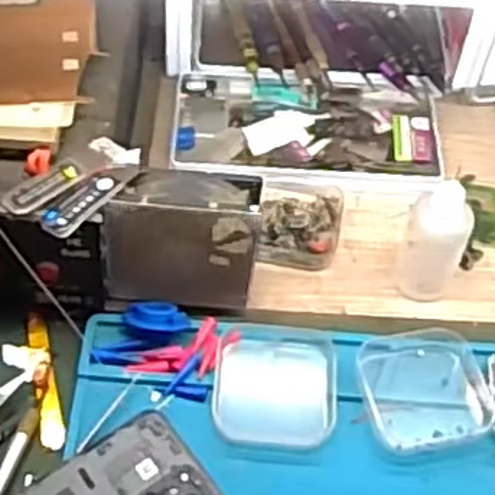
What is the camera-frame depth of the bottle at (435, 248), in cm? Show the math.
Edge pixels: (451, 179), (423, 302)
Actual size across the line of sight: about 7.1 cm
Apparent size = sqrt((451 - 423)^2 + (302 - 179)^2) = 126 px
Focal length: about 880 px
Distance = focal length * actual size / apparent size = 880 * 7.1 / 126 = 49.6 cm
